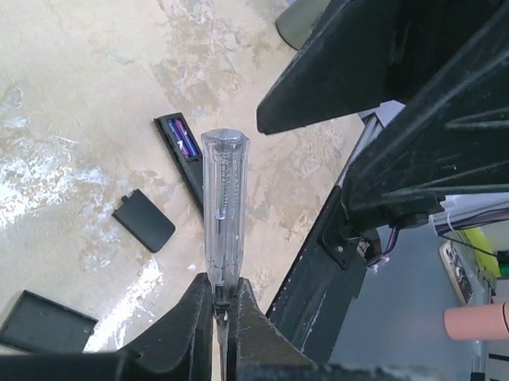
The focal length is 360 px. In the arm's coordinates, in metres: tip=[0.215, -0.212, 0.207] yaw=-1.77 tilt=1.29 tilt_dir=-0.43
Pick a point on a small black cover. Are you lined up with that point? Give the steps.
Small black cover: pixel (138, 215)
Where the gripper would land if lowered straight down: (83, 324)
Error right in the picture ~ 0.035 m
Error up in the picture ~ 0.104 m
Picture right, in the arm's axes = (cos(yaw), sin(yaw)) = (cos(-1.77), sin(-1.77)) = (-0.198, -0.980)
Picture up, in the arm's axes = (-sin(yaw), cos(yaw)) = (0.980, -0.198)
Move = error right * picture right + error up * picture up = 0.035 * (-0.198, -0.980) + 0.104 * (0.980, -0.198) = (0.095, -0.055) m
Goal = tip + move = (0.215, -0.212) + (0.095, -0.055) = (0.310, -0.267) m
Distance to move = sqrt(0.095**2 + (-0.055)**2) = 0.110 m
Lined up (within 0.02 m)? 0.110 >= 0.02, so no
